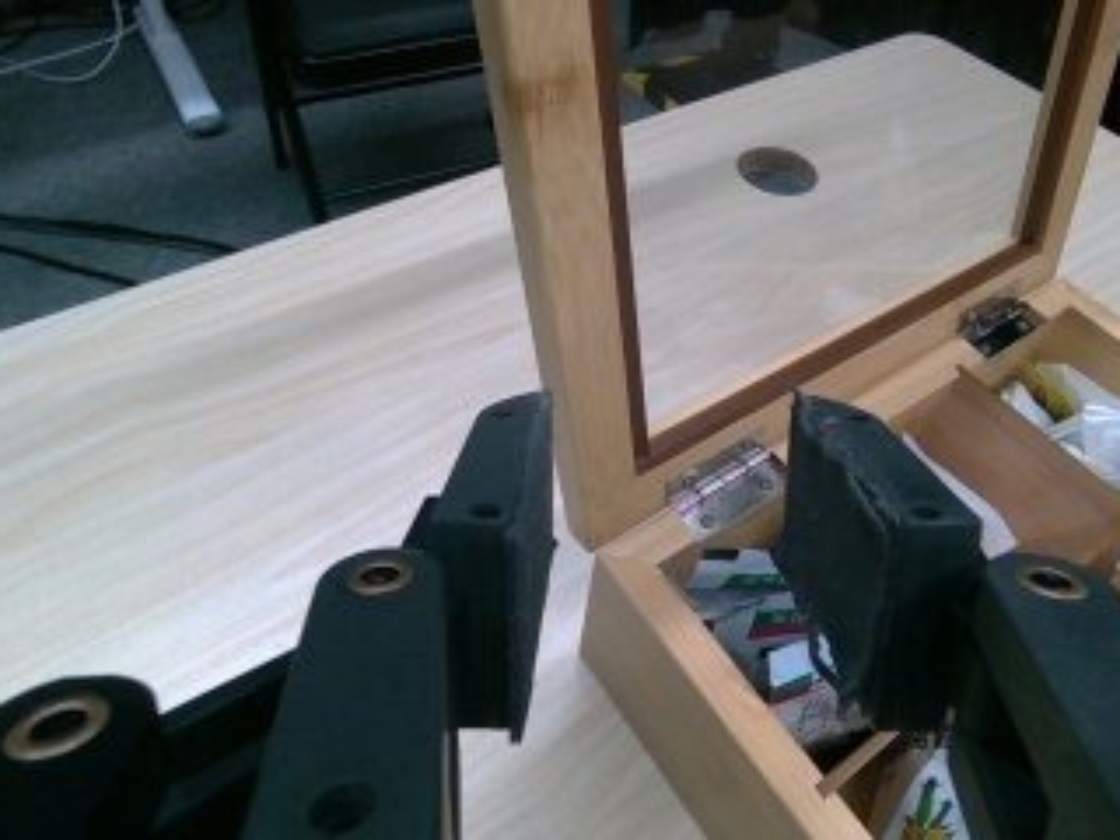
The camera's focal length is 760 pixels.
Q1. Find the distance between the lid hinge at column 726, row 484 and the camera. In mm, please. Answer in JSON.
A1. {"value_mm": 226}

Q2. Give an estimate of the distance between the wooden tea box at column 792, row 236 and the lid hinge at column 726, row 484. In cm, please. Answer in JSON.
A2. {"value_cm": 7.4}

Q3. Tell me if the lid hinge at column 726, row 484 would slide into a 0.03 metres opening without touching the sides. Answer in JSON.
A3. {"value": true}

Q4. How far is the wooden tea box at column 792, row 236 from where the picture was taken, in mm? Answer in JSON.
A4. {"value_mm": 217}

